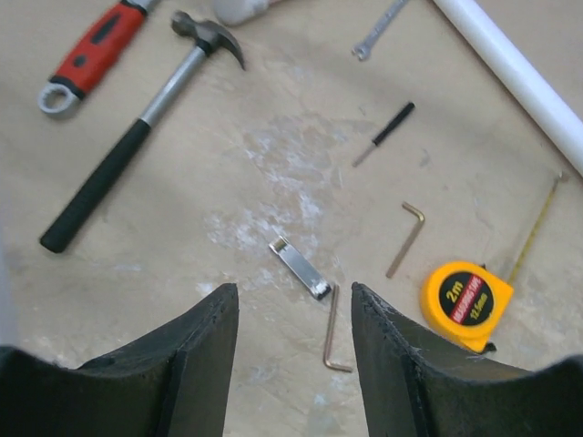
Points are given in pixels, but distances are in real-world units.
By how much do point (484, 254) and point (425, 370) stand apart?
278mm

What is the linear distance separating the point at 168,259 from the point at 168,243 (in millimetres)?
13

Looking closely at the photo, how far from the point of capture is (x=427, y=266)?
30.9 centimetres

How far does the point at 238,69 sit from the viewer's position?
0.369 meters

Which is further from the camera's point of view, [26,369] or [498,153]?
[498,153]

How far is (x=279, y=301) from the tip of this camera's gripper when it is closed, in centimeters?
15.9

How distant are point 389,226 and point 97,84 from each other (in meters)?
0.292

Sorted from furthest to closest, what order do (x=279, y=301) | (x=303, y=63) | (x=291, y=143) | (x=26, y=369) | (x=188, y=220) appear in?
1. (x=303, y=63)
2. (x=291, y=143)
3. (x=188, y=220)
4. (x=279, y=301)
5. (x=26, y=369)

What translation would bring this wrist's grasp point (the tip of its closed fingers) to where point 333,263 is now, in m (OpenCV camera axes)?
(0.032, 0.007, 0.163)

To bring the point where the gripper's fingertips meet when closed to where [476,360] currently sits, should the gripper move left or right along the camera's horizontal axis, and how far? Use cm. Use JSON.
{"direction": "right", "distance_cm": 3.4}

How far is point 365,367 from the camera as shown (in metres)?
0.113

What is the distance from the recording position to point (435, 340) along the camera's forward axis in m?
0.088

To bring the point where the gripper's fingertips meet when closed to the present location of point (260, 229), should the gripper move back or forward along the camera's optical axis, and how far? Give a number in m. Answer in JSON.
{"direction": "forward", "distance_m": 0.173}

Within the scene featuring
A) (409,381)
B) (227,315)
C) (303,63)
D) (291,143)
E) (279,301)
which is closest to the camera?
(409,381)

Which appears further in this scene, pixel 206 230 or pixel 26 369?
pixel 206 230

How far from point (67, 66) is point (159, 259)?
0.645ft

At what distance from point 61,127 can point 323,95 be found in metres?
0.235

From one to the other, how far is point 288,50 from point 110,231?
0.749 feet

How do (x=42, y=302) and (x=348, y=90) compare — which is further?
(x=348, y=90)

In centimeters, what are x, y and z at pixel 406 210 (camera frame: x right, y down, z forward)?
(9.5, -0.6, 32.4)

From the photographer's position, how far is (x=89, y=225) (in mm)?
324

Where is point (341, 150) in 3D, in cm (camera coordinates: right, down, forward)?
(4.3, -5.8, 34.2)

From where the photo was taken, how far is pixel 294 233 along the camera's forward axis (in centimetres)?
31.9

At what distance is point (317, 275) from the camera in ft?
0.977

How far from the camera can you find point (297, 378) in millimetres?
285

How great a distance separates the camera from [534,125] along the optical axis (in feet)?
1.138

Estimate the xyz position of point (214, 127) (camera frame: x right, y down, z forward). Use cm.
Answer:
(-6.7, -8.0, 35.1)
